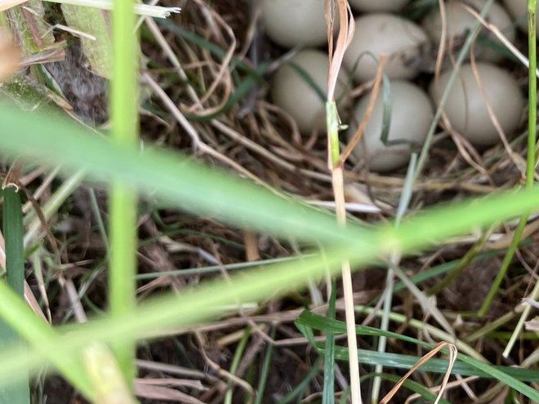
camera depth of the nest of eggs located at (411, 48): 55 cm
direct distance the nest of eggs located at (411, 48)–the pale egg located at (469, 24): 3 cm
